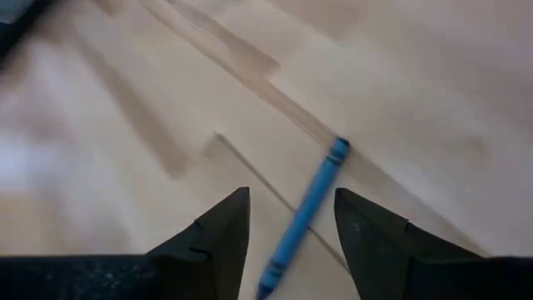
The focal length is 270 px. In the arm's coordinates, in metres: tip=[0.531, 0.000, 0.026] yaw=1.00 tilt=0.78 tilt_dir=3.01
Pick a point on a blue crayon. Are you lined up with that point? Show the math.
Blue crayon: pixel (326, 174)
Going straight down, the gripper lands at: (312, 208)
Error right in the picture ~ 0.009 m
Error up in the picture ~ 0.017 m
Picture right, in the arm's axes = (cos(yaw), sin(yaw)) = (cos(1.00), sin(1.00)) = (0.540, 0.841)
Picture up, in the arm's axes = (-sin(yaw), cos(yaw)) = (-0.841, 0.540)
Move = error right * picture right + error up * picture up = 0.009 * (0.540, 0.841) + 0.017 * (-0.841, 0.540) = (-0.009, 0.017) m
New position = tip + move = (0.531, 0.000) + (-0.009, 0.017) = (0.522, 0.017) m
Distance to move = sqrt((-0.009)**2 + 0.017**2) = 0.019 m
Lined up (within 0.02 m)? 0.019 < 0.02, so yes
